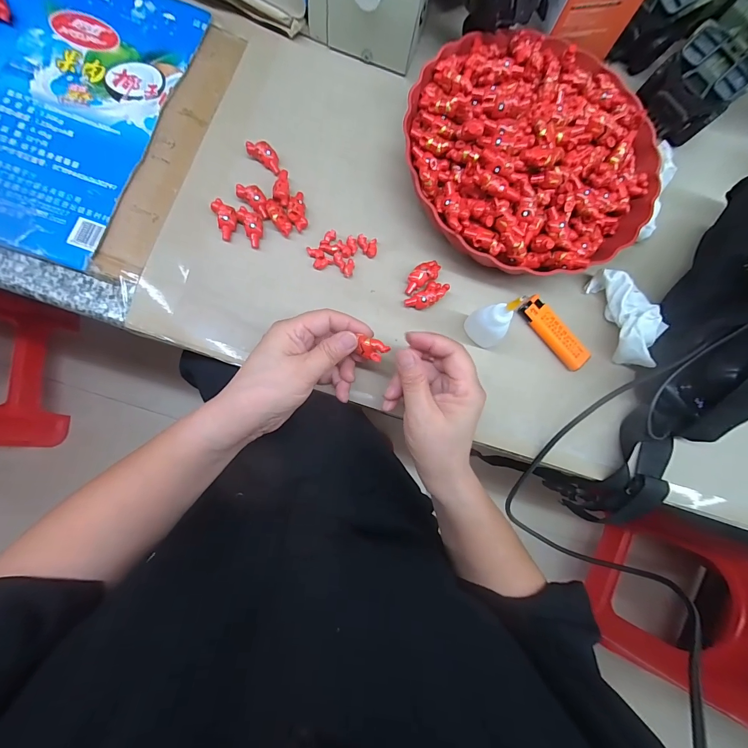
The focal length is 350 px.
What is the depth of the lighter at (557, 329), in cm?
33.7
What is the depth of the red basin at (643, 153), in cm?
31.7
